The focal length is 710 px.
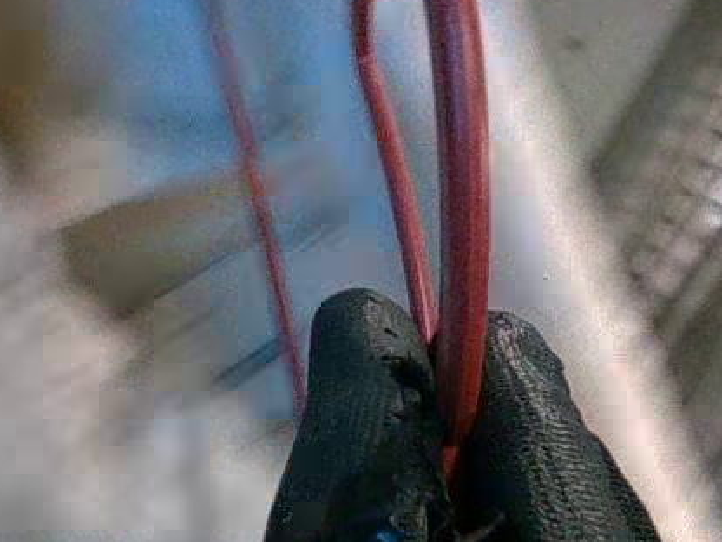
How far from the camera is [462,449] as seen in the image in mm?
71

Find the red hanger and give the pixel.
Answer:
(452, 124)

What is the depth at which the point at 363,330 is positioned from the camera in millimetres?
79

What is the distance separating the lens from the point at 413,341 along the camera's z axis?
80 millimetres

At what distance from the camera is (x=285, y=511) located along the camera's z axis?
6.2 centimetres

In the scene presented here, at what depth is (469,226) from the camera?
67mm

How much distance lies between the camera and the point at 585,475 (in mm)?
64

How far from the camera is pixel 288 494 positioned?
0.06m

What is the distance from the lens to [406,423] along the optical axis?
6.6 centimetres
